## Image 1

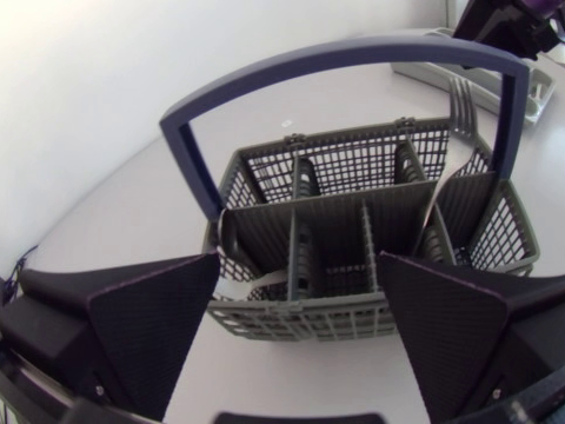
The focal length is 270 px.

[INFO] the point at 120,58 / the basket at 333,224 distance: 0.587 meters
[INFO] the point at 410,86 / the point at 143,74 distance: 0.588 meters
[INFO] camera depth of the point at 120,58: 0.444 meters
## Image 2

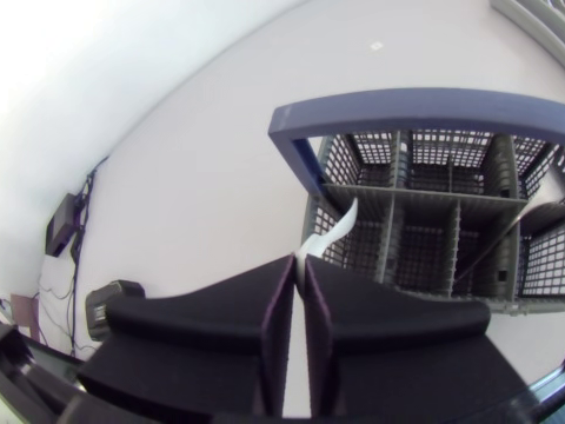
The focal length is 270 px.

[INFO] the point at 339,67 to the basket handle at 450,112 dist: 0.359 meters
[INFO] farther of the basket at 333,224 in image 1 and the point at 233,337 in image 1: The point at 233,337 in image 1
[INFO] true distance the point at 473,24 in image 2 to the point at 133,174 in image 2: 0.766 meters
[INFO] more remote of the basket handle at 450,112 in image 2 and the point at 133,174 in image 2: The point at 133,174 in image 2
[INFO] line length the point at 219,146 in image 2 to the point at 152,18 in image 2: 0.345 meters
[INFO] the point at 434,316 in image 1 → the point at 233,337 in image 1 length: 0.235 meters
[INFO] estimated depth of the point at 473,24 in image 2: 0.285 meters
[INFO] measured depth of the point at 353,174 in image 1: 0.256 meters
